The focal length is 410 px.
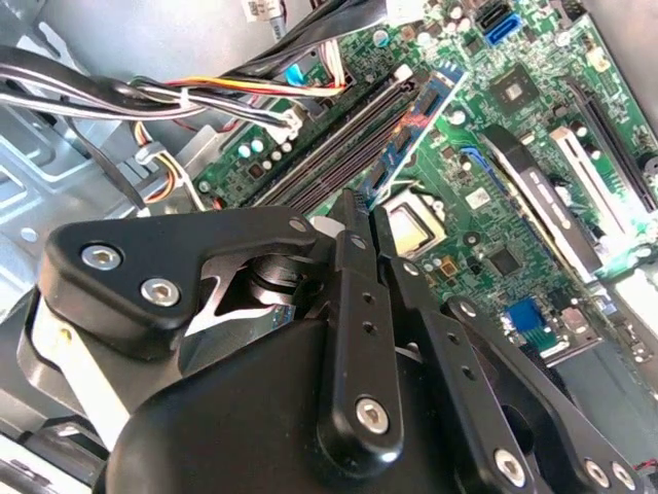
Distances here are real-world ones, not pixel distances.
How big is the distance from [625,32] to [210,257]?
24.5 cm

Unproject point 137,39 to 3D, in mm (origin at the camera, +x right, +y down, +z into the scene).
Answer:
(-121, -130, 257)

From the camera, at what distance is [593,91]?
228 mm

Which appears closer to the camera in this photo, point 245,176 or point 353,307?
point 353,307

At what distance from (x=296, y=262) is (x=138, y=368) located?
5.2cm

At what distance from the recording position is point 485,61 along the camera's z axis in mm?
230

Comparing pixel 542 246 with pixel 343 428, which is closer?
pixel 343 428

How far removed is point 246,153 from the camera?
0.262 m

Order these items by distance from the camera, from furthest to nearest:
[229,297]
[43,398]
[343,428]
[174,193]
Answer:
[174,193], [43,398], [229,297], [343,428]

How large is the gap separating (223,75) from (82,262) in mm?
157

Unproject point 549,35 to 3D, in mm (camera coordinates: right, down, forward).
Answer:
(121, -114, 220)

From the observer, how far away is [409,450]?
0.231 ft

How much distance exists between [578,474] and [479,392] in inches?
0.90

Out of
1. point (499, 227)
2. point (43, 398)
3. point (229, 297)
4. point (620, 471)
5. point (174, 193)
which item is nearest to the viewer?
point (620, 471)

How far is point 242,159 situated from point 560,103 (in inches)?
7.81

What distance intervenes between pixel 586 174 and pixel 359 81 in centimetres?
14.6

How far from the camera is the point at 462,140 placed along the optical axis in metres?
0.252

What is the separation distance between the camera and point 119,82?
7.57 inches

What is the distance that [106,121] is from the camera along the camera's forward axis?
22.2 cm

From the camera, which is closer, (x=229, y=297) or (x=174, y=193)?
(x=229, y=297)

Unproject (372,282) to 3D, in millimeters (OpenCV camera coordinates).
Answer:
(11, 10, 104)

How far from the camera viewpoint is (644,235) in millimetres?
270

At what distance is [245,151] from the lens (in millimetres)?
261
